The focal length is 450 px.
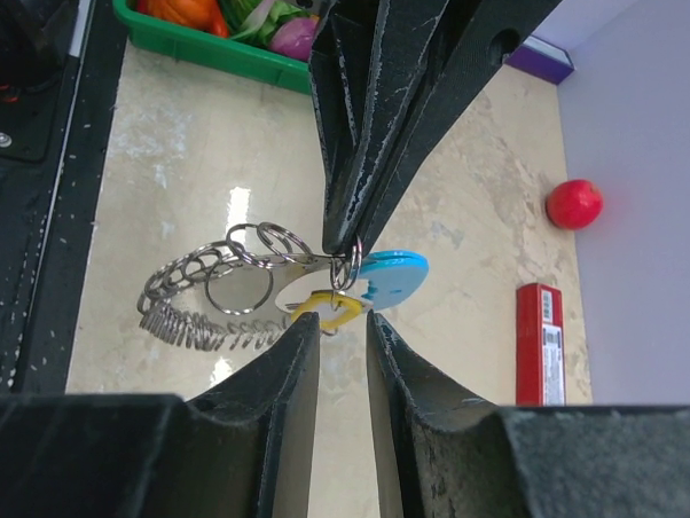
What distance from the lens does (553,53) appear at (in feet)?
2.591

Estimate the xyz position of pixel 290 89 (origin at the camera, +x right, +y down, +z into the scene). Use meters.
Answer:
(-0.071, -0.221, 0.592)

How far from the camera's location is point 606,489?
3.0cm

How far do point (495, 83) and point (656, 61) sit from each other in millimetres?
230

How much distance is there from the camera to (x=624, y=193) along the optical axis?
2.260 feet

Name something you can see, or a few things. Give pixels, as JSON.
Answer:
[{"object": "blue tag", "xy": [392, 272]}, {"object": "key", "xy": [328, 309]}]

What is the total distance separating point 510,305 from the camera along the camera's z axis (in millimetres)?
659

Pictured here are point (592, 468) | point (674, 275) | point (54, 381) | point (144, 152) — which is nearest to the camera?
point (592, 468)

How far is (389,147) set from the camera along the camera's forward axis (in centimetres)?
13.6

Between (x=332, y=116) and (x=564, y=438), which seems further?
(x=332, y=116)

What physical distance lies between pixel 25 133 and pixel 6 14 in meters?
0.130

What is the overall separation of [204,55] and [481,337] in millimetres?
505

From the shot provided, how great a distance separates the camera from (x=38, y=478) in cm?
3.0

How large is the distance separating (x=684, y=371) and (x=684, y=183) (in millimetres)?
253

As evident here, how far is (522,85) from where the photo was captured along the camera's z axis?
793 millimetres

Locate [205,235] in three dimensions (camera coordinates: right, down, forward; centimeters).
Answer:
(-15.4, -2.6, 50.1)

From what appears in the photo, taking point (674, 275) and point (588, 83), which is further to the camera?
point (588, 83)

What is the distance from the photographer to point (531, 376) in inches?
23.93
